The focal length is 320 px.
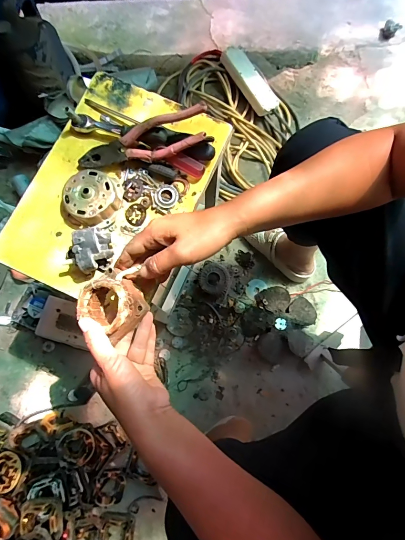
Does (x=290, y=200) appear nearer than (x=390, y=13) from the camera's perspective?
Yes

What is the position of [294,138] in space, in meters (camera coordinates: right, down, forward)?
(0.128, -0.183, 0.442)

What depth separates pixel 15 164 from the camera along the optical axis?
0.947 m

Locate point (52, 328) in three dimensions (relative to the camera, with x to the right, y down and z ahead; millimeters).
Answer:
(-373, 146, 785)

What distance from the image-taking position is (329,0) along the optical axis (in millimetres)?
1062

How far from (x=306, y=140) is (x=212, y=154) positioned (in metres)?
0.130

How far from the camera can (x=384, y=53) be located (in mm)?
1015

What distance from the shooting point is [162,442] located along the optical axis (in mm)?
297

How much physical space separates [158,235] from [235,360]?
57.3cm

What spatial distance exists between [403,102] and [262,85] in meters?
0.430

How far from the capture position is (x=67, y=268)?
17.25 inches

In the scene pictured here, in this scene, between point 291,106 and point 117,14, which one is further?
point 117,14

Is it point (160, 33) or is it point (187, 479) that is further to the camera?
point (160, 33)

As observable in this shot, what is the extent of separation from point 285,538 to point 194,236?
29.4 cm

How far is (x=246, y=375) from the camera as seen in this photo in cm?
81.7

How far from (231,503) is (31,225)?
423 millimetres

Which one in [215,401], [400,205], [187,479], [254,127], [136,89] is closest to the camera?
[187,479]

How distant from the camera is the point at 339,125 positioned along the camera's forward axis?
436 millimetres

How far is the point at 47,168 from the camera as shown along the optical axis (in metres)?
0.467

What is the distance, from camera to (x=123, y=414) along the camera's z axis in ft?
0.994

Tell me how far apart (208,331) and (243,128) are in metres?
0.595

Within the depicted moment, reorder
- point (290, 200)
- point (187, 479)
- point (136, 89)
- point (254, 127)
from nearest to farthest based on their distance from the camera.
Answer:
point (187, 479) → point (290, 200) → point (136, 89) → point (254, 127)

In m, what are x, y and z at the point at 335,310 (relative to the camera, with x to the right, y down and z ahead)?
(0.352, 0.108, 0.832)
